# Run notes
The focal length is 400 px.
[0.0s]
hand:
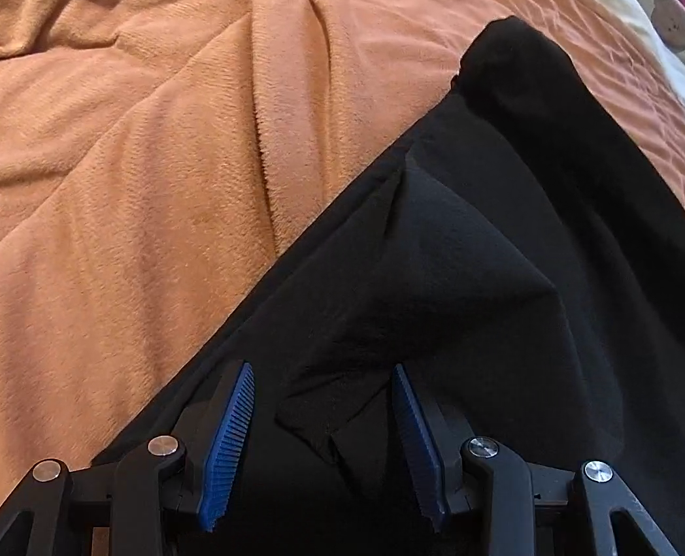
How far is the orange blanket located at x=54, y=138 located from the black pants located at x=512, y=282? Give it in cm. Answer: about 17.6cm
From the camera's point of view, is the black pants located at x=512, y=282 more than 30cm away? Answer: no
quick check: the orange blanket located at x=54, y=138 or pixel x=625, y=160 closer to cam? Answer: the orange blanket located at x=54, y=138
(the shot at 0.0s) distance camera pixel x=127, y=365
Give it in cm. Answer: about 10.1cm
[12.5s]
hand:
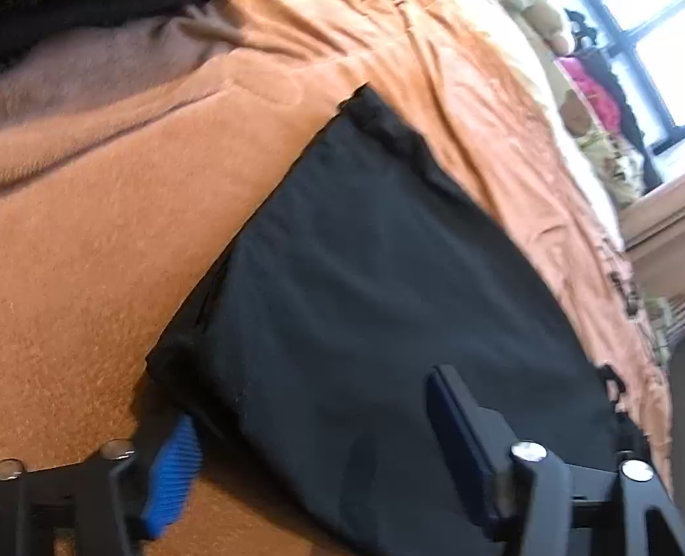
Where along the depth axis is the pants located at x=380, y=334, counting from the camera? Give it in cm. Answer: about 16.9cm
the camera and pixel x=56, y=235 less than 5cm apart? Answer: no
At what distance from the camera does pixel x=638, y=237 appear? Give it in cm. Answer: about 141.7cm
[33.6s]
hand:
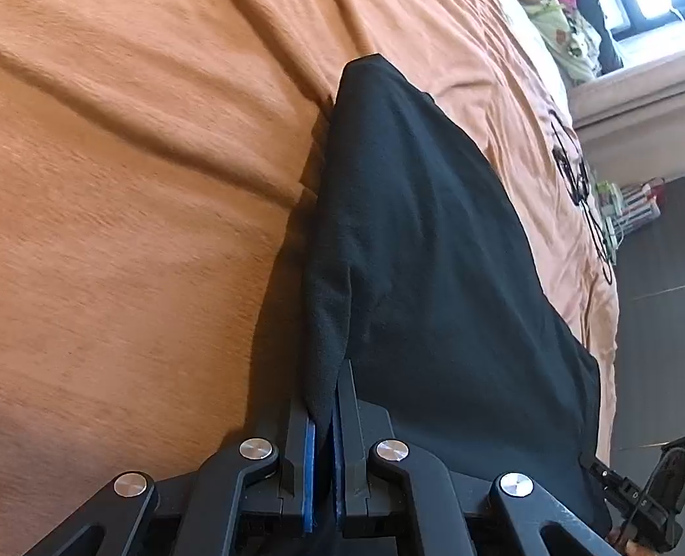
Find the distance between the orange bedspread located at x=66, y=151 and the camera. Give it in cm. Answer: about 8.5cm
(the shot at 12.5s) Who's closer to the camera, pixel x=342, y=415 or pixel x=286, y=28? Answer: pixel x=342, y=415
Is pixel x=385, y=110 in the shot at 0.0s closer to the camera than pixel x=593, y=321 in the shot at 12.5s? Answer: yes
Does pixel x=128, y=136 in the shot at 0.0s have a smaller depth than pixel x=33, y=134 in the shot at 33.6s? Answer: no
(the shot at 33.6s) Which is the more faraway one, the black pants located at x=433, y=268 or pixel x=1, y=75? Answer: the black pants located at x=433, y=268
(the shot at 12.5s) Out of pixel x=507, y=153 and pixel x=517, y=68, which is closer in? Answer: pixel x=507, y=153
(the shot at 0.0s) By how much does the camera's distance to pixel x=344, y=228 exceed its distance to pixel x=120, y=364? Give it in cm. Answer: about 2.5cm
